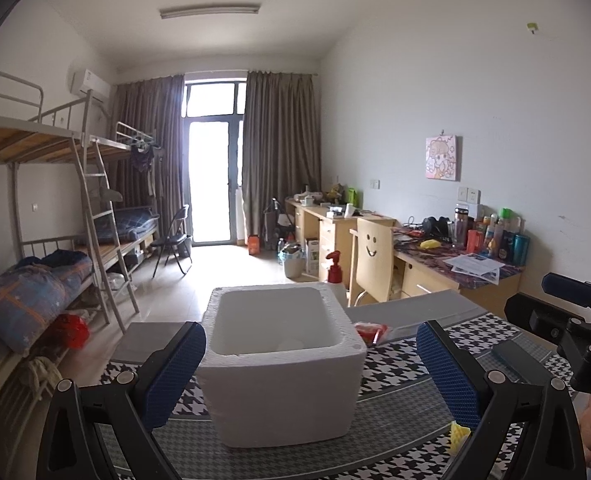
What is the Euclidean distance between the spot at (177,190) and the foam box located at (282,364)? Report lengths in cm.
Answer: 371.5
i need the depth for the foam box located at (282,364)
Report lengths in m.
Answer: 0.211
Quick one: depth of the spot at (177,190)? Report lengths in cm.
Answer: 340.4
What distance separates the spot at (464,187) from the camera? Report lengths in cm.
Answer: 128.2
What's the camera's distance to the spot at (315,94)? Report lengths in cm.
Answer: 358.0
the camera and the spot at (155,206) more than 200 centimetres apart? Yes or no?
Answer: Yes
